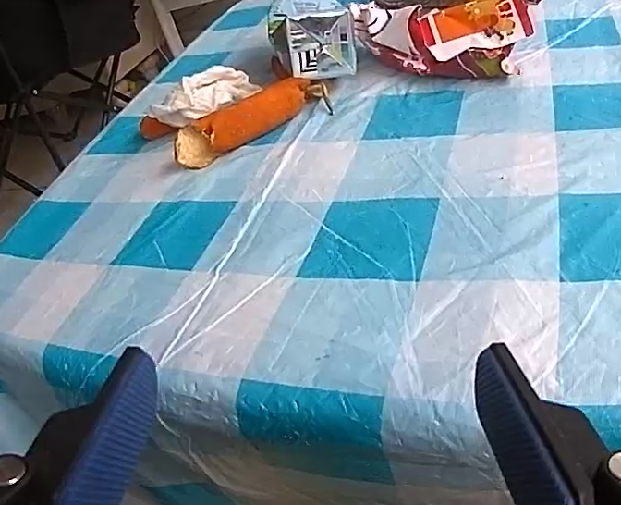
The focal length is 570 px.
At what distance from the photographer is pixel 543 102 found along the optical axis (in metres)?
0.30

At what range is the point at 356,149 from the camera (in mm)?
310

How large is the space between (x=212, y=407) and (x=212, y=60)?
366 millimetres

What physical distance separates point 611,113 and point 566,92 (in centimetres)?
3.6

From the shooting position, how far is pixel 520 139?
27.5 cm

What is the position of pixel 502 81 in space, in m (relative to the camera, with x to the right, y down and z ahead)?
(0.119, -0.105, 0.327)

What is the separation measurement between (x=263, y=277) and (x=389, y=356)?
0.07 m

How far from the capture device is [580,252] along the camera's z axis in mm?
204

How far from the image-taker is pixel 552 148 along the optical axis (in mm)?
260

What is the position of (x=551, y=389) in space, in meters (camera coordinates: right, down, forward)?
(0.075, 0.044, 0.163)

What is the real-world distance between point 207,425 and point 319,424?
4.9cm

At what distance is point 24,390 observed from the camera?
0.27 m

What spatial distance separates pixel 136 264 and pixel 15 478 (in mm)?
212

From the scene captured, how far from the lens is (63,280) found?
28.2 cm

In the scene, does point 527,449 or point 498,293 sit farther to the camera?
point 498,293

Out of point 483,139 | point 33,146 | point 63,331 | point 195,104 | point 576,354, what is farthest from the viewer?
point 33,146

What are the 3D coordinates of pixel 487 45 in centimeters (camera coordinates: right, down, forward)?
(11.3, -13.0, 33.2)

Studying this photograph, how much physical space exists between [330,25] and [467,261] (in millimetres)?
196

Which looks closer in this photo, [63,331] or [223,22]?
[63,331]

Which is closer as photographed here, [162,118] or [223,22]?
[162,118]

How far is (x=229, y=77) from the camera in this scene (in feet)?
1.25

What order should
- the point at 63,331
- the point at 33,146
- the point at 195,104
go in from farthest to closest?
the point at 33,146
the point at 195,104
the point at 63,331

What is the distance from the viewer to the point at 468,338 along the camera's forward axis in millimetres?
190
